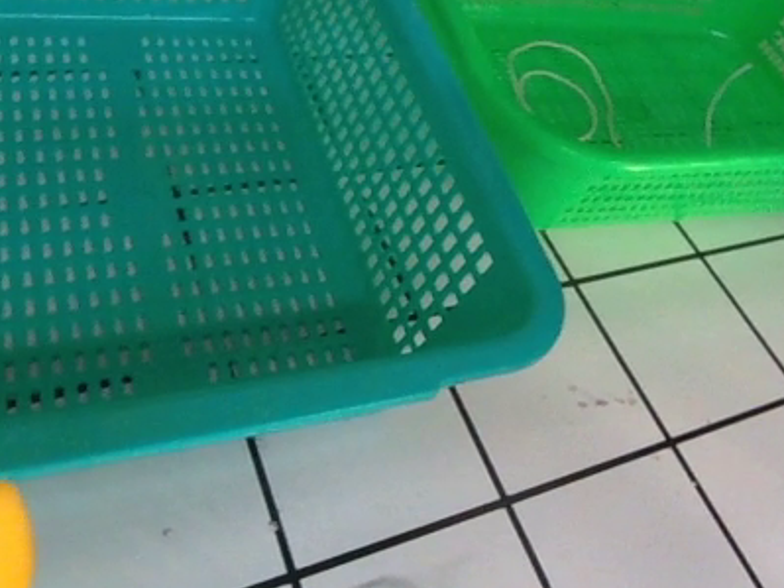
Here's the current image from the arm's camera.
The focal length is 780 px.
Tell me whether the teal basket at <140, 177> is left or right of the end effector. Left.
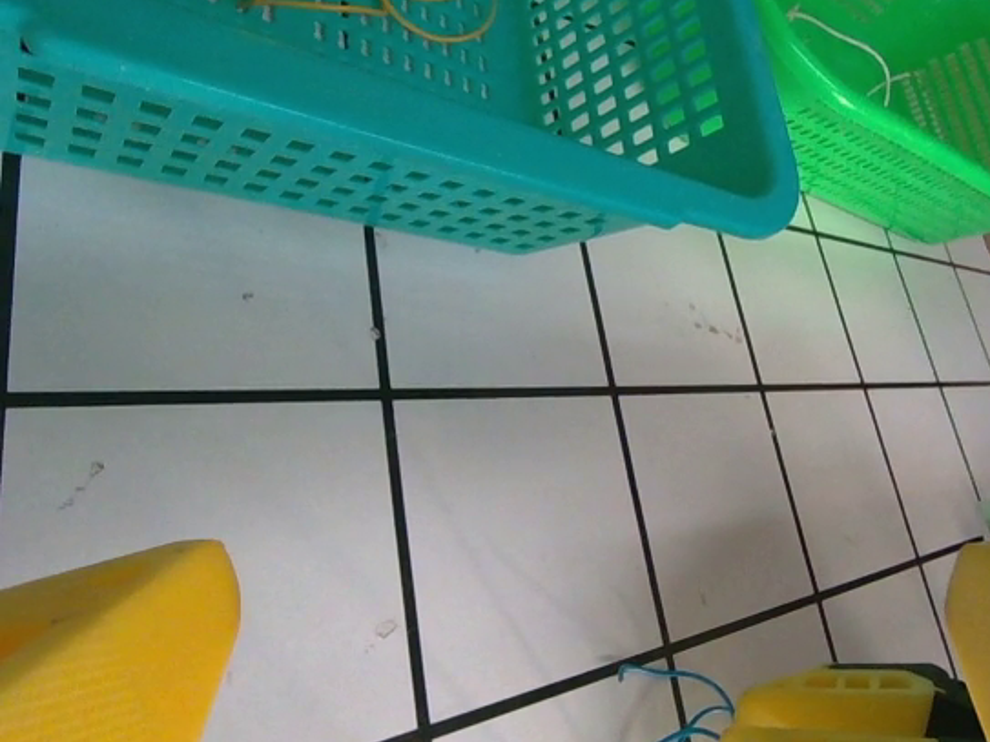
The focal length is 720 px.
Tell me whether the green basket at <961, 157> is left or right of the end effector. Right.
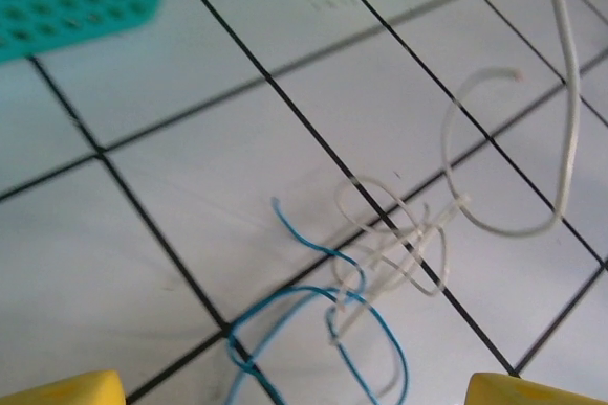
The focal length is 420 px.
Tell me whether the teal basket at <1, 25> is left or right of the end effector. Left.
